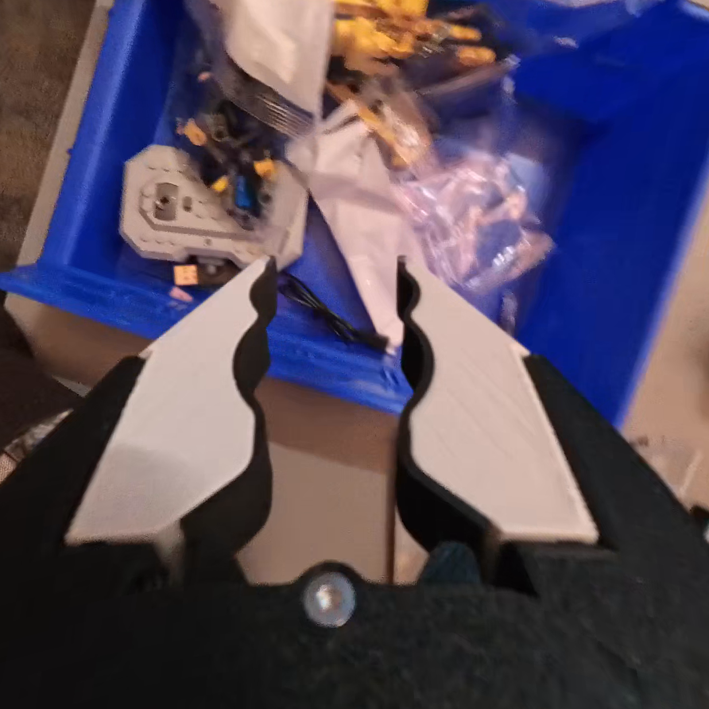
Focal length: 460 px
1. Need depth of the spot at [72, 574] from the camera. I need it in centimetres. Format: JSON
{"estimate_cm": 6.0}
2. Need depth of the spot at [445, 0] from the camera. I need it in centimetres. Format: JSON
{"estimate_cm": 20.8}
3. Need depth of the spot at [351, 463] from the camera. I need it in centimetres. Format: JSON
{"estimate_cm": 31.7}
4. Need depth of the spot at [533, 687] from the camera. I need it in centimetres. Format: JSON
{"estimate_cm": 5.0}
